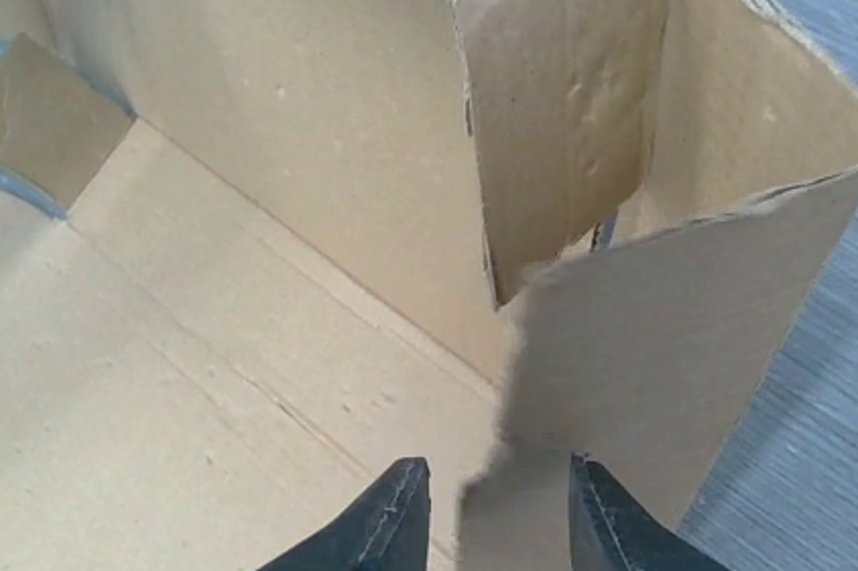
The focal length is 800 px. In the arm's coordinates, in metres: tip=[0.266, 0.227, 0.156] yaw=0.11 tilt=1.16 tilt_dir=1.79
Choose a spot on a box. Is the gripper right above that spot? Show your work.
Box: pixel (267, 263)
Going straight down, the gripper lands at: (496, 473)
Gap right in the image ≈ -0.134 m
Gap up in the image ≈ 0.113 m
Image right, in the arm's axes = (cos(yaw), sin(yaw)) = (cos(0.11), sin(0.11)) = (0.994, 0.110)
Image up, in the arm's axes = (-sin(yaw), cos(yaw)) = (-0.110, 0.994)
Move = gap right * image right + gap up * image up = -0.134 * (0.994, 0.110) + 0.113 * (-0.110, 0.994) = (-0.146, 0.098) m
Target = tip + move = (0.266, 0.227) + (-0.146, 0.098) = (0.120, 0.325) m
Distance to move = sqrt((-0.146)^2 + 0.098^2) = 0.176 m
Lined up (within 0.02 m)? 0.176 >= 0.02, so no
